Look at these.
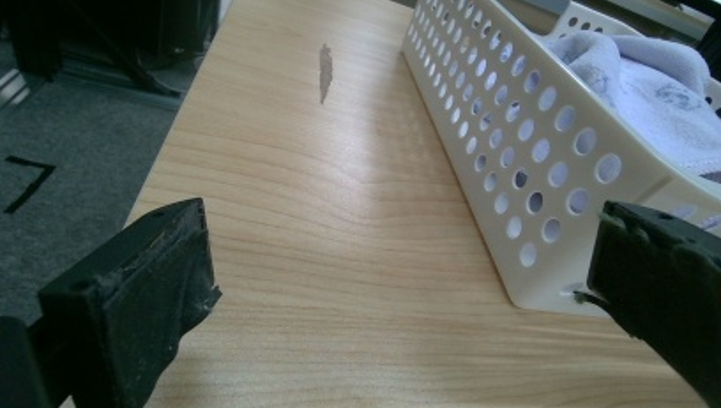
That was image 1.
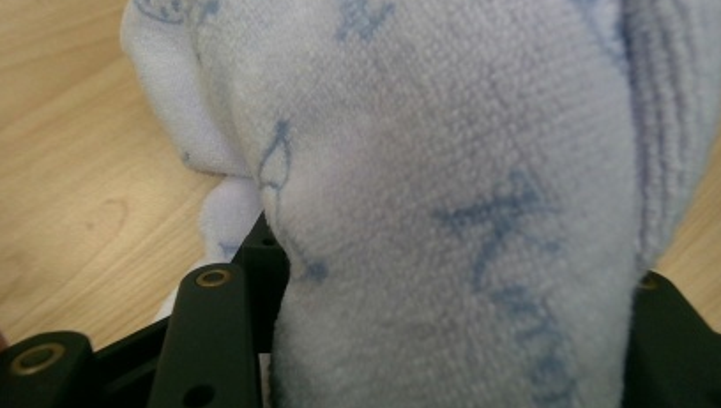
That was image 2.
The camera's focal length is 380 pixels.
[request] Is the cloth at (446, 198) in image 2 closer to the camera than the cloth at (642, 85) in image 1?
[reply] yes
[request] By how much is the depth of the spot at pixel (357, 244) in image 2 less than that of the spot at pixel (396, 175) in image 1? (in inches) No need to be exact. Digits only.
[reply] 5
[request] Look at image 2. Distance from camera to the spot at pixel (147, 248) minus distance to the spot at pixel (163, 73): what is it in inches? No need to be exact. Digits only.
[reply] 2
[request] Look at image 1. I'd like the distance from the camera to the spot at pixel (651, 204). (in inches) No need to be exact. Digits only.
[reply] 4
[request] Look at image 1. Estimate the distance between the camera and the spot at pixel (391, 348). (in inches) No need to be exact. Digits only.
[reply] 5
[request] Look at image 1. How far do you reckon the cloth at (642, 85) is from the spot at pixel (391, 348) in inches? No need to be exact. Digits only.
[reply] 8
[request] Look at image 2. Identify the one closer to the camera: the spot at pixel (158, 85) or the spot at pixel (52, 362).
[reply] spot at pixel (52, 362)
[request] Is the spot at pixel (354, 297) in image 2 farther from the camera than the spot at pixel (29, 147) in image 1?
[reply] no
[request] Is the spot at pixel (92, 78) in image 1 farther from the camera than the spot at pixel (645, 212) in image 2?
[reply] yes
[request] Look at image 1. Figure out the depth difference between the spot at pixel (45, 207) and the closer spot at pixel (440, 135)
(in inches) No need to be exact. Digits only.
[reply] 23
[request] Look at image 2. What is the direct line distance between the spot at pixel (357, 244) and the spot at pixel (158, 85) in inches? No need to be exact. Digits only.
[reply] 3
